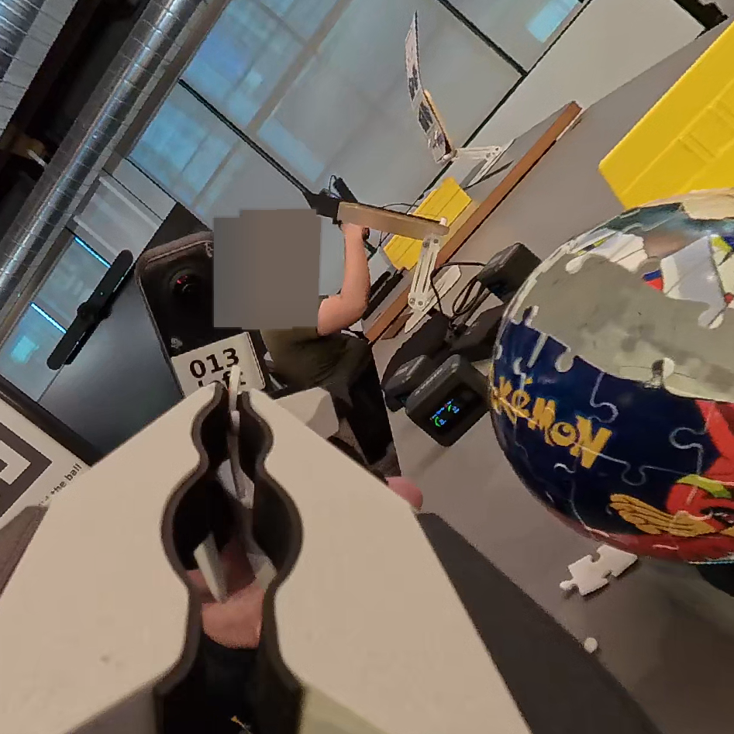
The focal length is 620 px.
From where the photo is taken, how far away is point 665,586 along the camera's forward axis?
28.7 centimetres

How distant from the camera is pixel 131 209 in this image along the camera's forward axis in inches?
187.89

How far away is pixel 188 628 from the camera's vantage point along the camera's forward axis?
0.07 metres

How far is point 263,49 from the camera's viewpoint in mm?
4974

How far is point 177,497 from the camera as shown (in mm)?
91

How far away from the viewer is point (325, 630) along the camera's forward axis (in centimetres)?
7.3

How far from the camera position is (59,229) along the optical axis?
14.806 feet
